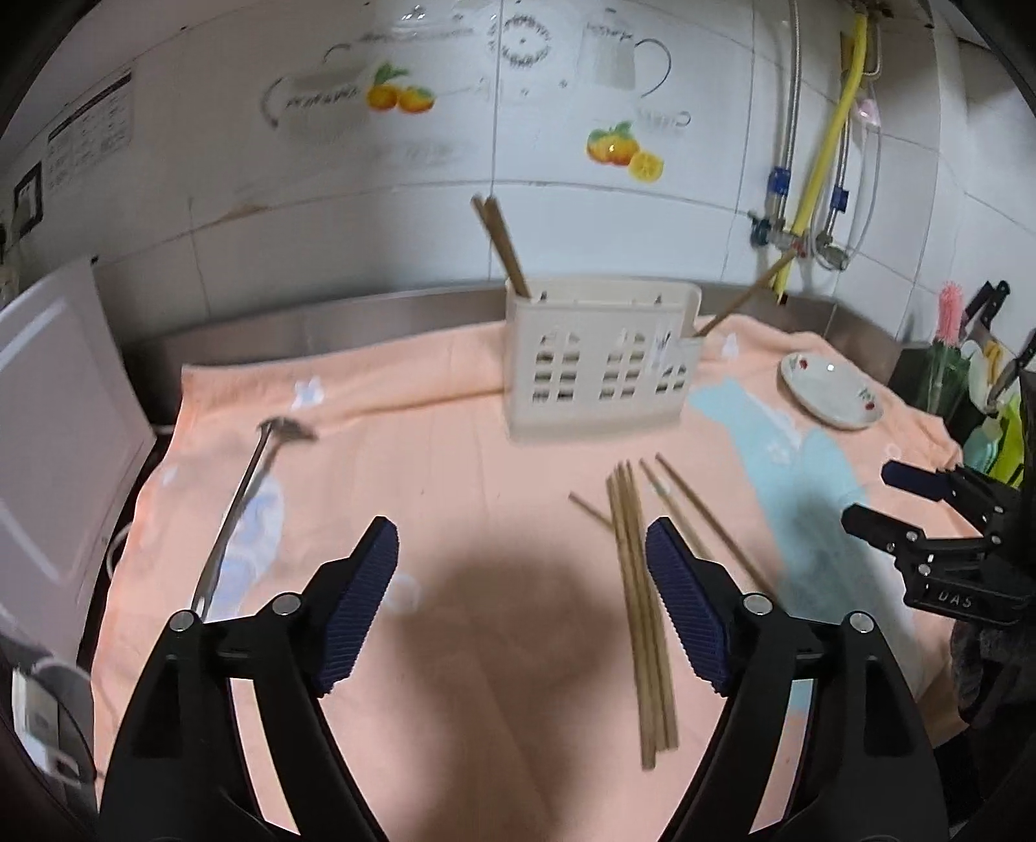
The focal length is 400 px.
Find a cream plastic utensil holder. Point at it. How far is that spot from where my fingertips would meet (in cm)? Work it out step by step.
Where the fingertips would meet: pixel (520, 522), depth ≈ 13.1 cm
Cream plastic utensil holder: pixel (599, 352), depth ≈ 32.9 cm
Ahead = object depth - fingertip depth = 32.9 - 13.1 = 19.8 cm
Right of the fingertips ≈ 6.6 cm
Down from the fingertips ≈ -9.1 cm
Distance = √(ahead² + right² + down²) = √(19.8² + 6.6² + (-9.1)²) = 22.8 cm
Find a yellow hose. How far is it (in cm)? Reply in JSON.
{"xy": [814, 185], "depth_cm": 38.3}
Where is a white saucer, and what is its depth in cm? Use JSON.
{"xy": [833, 390], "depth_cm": 48.5}
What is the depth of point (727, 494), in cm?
33.7
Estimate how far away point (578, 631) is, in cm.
23.4
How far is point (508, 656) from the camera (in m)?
0.218
